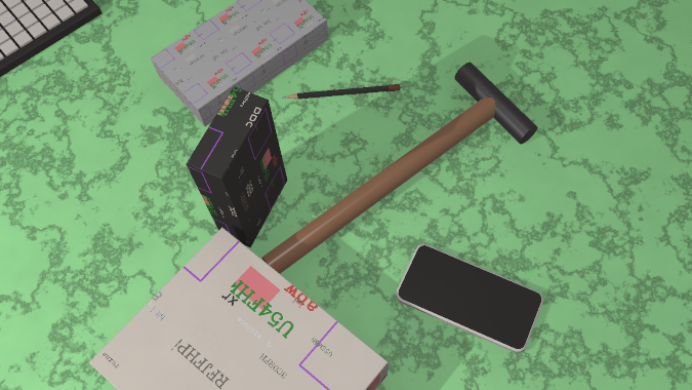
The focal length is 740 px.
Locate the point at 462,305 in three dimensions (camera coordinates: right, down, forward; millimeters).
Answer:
(119, 112, 748)

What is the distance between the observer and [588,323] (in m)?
0.744

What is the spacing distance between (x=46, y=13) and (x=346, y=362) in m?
0.566

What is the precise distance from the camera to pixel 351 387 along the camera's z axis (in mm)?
668

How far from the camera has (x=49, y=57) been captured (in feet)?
2.977

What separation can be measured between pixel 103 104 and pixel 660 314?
2.153 feet

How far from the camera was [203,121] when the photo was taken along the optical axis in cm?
84.9

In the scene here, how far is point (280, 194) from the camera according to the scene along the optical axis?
81.9cm

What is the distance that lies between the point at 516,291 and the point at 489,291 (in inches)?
1.07

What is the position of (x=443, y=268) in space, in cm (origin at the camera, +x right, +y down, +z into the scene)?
(10.1, 7.6, 76.6)

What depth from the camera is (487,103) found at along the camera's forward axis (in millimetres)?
830

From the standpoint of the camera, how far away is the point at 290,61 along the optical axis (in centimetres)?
88.2

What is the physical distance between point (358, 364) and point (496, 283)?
17.6 cm

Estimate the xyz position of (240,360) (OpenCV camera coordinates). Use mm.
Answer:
(-96, 152, 683)

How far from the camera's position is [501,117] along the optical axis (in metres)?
0.828

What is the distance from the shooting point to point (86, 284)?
0.782 metres
